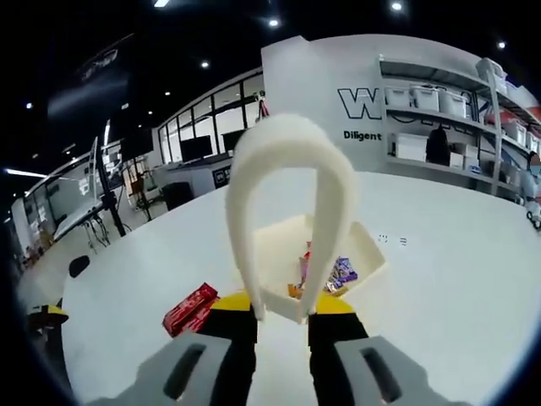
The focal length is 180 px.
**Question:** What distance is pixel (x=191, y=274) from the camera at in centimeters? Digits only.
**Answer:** 27.0

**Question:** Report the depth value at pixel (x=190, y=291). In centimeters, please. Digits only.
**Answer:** 23.4

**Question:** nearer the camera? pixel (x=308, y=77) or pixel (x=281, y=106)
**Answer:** pixel (x=308, y=77)

